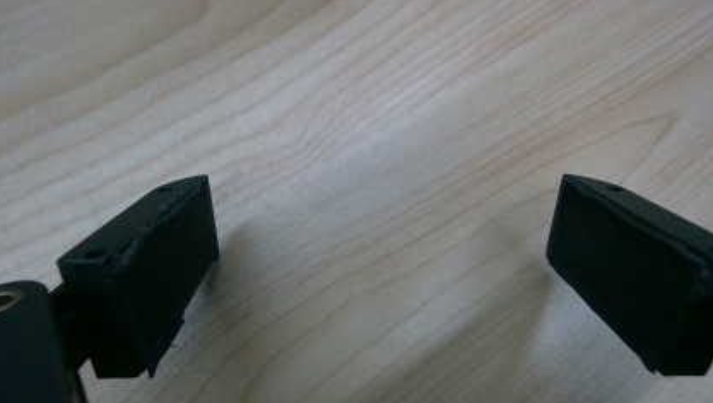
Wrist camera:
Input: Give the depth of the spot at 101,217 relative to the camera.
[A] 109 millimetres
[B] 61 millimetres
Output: [A] 109 millimetres
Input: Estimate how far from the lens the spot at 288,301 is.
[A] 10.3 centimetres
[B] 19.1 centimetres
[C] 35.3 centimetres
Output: [A] 10.3 centimetres
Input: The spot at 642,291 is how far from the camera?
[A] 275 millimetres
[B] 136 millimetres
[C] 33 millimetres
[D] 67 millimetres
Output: [D] 67 millimetres
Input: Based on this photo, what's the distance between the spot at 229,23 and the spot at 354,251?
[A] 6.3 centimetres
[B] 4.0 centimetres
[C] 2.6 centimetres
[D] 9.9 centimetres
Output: [D] 9.9 centimetres
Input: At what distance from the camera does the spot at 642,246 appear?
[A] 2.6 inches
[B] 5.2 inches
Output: [A] 2.6 inches
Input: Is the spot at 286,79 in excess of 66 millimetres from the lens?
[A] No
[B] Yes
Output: [B] Yes
